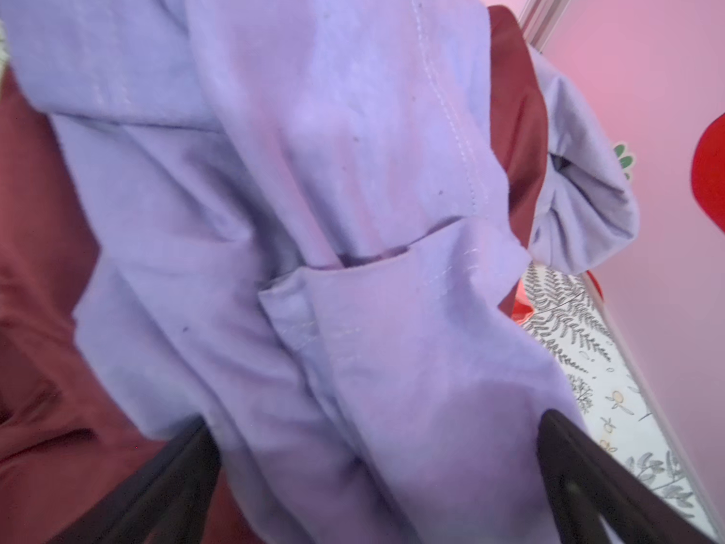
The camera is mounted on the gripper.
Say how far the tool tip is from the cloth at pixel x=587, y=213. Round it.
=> Around 8 inches.
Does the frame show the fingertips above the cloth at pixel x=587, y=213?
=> No.
